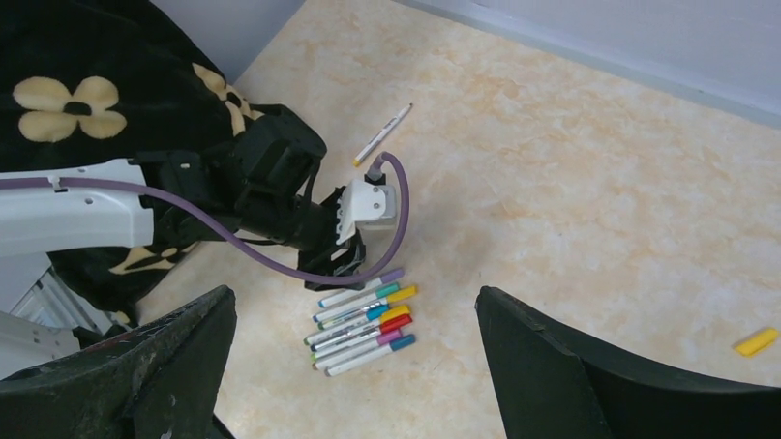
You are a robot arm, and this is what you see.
Ignoring sideways offset, the purple cap at (x=395, y=334) is ahead of the fingertips along the approach axis by 6.5 in.
Relative to the end effector, the purple cap at (x=395, y=334) falls on the right.
